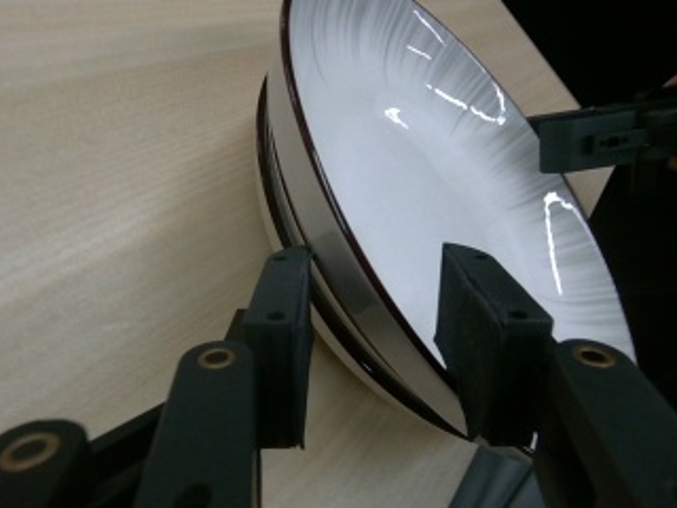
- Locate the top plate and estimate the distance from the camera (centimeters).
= (422, 136), 21.9 centimeters
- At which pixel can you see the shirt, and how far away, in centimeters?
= not in view
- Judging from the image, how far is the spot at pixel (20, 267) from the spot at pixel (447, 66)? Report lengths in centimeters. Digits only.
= 19.3
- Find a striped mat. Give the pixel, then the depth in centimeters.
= not in frame
